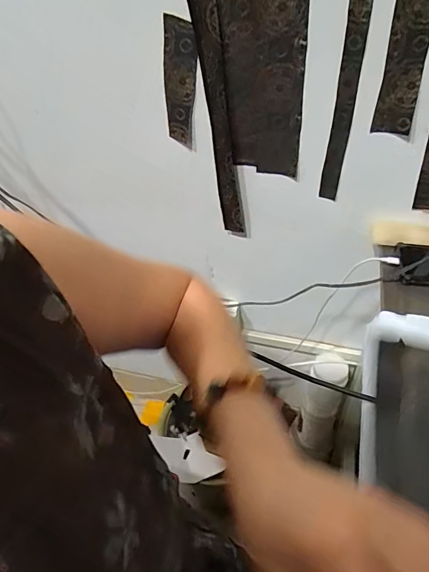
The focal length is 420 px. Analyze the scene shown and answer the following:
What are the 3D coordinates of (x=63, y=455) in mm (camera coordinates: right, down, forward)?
(-81, 91, 228)

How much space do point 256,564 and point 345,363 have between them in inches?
26.50

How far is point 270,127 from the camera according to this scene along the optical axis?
0.625m

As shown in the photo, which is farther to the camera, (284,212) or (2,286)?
(284,212)

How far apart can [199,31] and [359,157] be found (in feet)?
0.914

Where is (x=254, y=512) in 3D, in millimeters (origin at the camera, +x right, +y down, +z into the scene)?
(24, 137, 256)

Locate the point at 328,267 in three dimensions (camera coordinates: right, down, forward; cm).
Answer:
(19.8, -3.2, 73.1)

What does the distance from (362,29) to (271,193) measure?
0.271 meters

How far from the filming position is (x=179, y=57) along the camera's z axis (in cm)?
58.4

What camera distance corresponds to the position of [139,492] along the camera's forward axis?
26.9 cm

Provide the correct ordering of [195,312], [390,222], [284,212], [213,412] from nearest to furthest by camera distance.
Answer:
[213,412] < [195,312] < [390,222] < [284,212]

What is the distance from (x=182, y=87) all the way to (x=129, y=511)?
21.66 inches

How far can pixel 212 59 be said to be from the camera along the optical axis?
1.888 ft

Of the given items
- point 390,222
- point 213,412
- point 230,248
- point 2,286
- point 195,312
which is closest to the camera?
point 2,286

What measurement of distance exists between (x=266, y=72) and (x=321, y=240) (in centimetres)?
28.0

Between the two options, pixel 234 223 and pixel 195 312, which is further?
pixel 234 223

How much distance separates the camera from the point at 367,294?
30.81 inches

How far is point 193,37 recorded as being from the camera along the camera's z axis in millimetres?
562

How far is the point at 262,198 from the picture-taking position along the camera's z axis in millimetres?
726

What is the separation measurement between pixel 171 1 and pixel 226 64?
10.1cm

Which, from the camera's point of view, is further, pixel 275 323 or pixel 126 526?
pixel 275 323

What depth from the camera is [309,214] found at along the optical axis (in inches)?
27.71

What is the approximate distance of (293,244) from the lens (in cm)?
74.6
